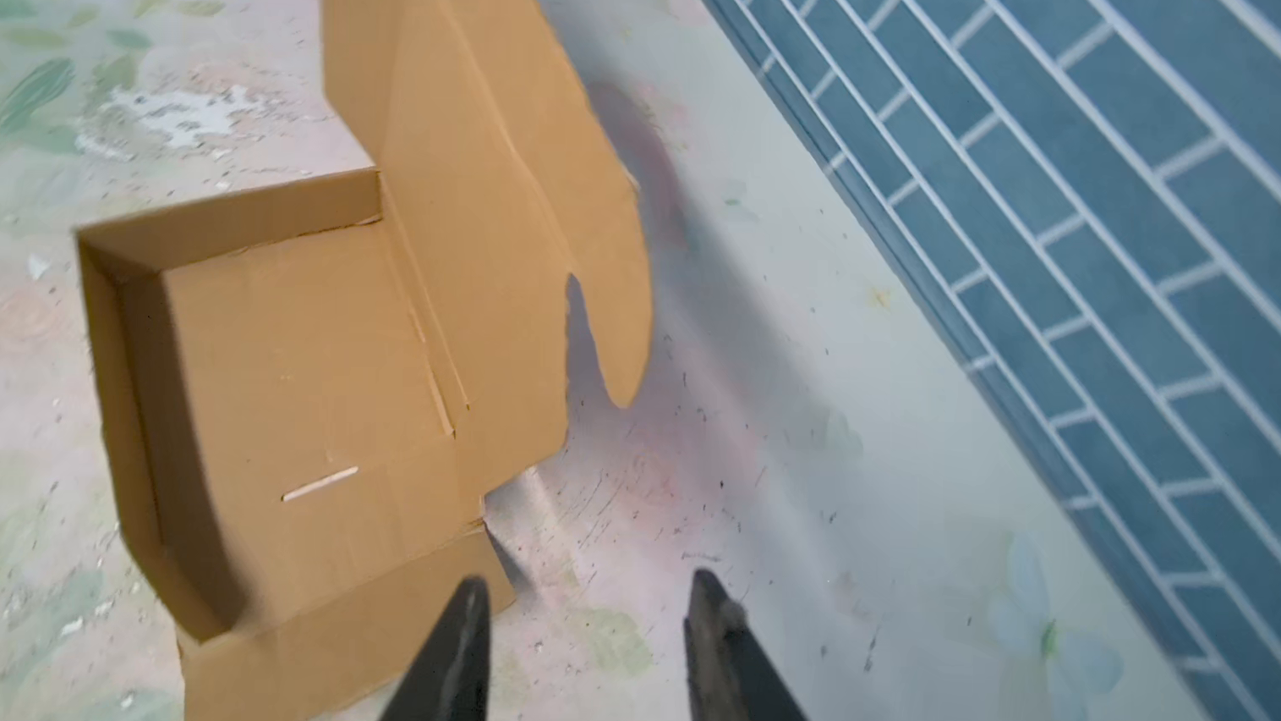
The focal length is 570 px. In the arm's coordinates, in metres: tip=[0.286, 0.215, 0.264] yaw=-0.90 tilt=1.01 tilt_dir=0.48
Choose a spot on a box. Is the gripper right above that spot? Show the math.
Box: at (298, 378)
Spot straight below the gripper: (437, 615)
Offset right in the picture ≈ -0.094 m
Offset up in the picture ≈ 0.114 m
Picture right, in the arm's axes = (cos(yaw), sin(yaw)) = (cos(-0.90), sin(-0.90)) = (0.622, -0.783)
Picture up, in the arm's axes = (-sin(yaw), cos(yaw)) = (0.783, 0.622)
Move = offset right * picture right + offset up * picture up = -0.094 * (0.622, -0.783) + 0.114 * (0.783, 0.622) = (0.031, 0.145) m
Target = tip + move = (0.286, 0.215) + (0.031, 0.145) = (0.317, 0.360) m
Length of the move = sqrt(0.031^2 + 0.145^2) = 0.148 m
Lined up (within 0.02 m)? 0.148 >= 0.02, so no
